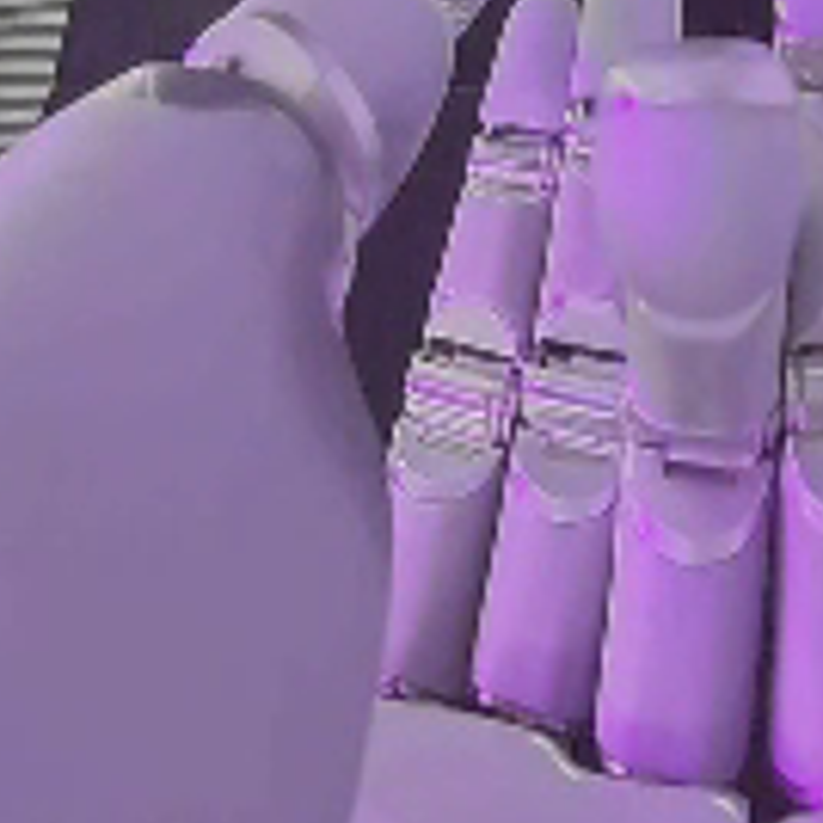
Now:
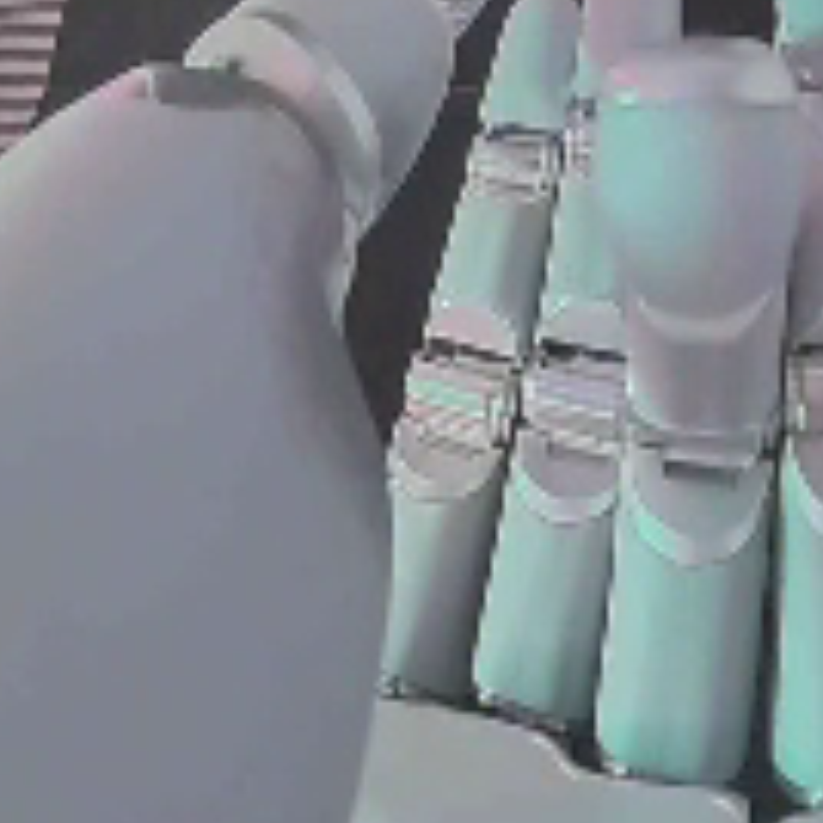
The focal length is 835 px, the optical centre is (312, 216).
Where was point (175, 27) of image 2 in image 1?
[177, 28]
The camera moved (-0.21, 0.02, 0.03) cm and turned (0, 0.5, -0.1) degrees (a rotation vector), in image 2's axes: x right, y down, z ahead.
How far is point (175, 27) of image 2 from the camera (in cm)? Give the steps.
Match in image 1: (177, 28)
Lens distortion: too large to triangulate
Depth by eye ≈ 103.9 cm
